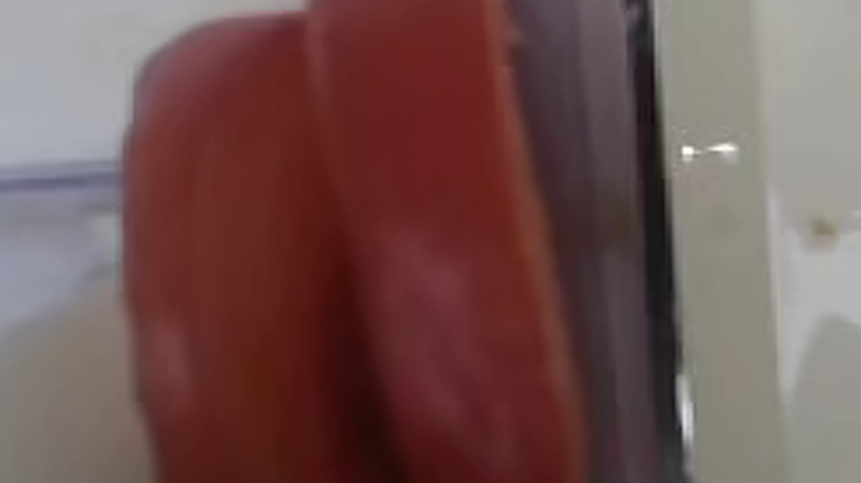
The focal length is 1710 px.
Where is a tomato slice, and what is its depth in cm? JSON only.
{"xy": [274, 470], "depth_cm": 11.2}
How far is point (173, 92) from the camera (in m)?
0.12
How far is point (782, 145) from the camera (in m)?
0.16
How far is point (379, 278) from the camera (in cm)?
10.8
